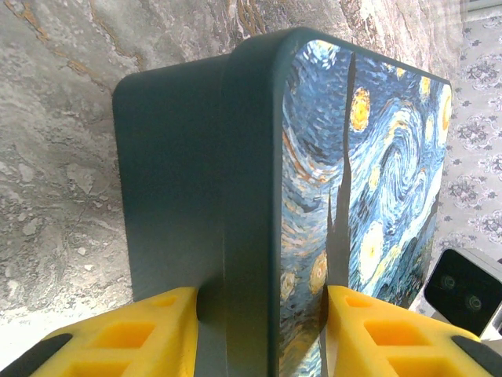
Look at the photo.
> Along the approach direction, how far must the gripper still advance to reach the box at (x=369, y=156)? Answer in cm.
About 2.4 cm along the axis.
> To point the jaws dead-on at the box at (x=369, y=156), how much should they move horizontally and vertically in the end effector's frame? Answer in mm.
It's 35 mm right and 39 mm up.
